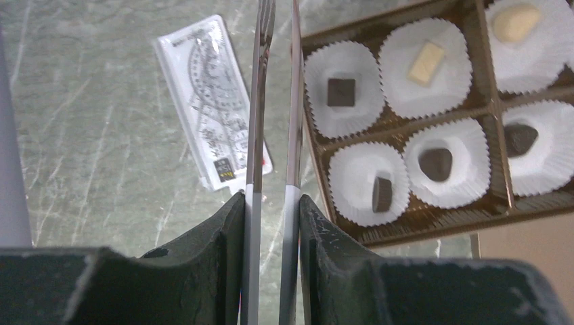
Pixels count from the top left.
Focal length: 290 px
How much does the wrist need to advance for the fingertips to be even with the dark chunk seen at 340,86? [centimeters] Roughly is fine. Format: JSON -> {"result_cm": 16}
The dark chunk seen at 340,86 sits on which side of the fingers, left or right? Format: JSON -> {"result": "right"}
